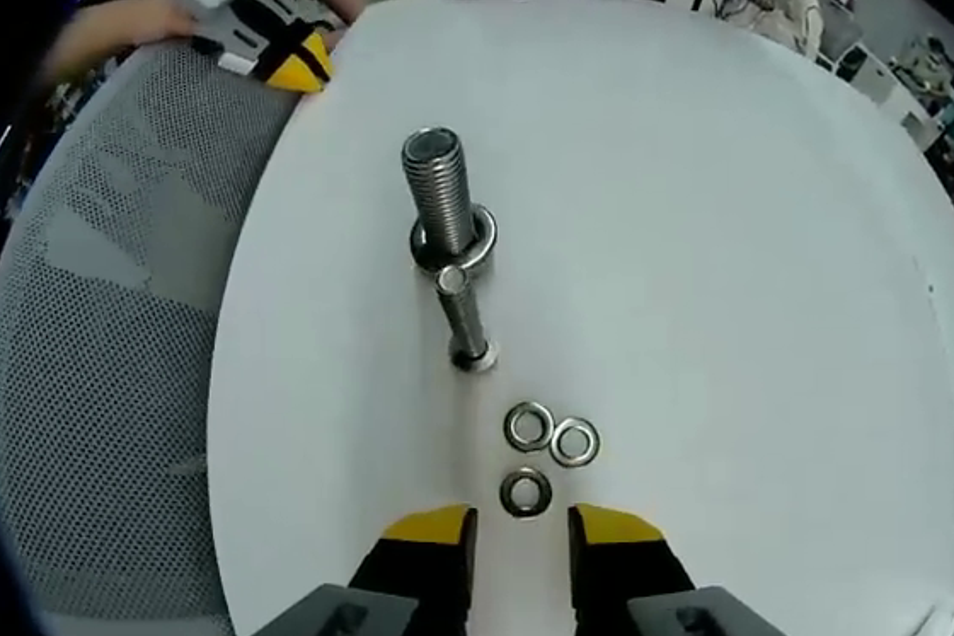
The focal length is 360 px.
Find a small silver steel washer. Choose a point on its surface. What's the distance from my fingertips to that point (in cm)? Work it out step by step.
Where the fingertips would meet: at (533, 496), depth ≈ 12.8 cm
Small silver steel washer: at (578, 427), depth ≈ 13.6 cm
Ahead = object depth - fingertip depth = 13.6 - 12.8 = 0.8 cm
Right of the fingertips ≈ 1.8 cm
Down from the fingertips ≈ -2.5 cm
Total distance = √(ahead² + right² + down²) = √(0.8² + 1.8² + (-2.5)²) = 3.2 cm
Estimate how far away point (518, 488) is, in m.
0.129
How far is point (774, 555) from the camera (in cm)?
11.5
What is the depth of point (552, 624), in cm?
11.2
